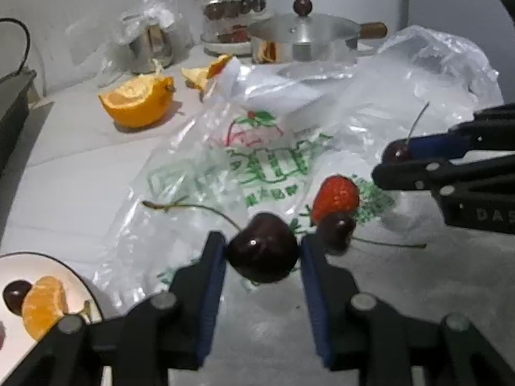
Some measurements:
the dark cherry near (264, 253) width, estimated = 2.5 cm
the dark cherry near (264, 253) distance to camera = 11.4 cm
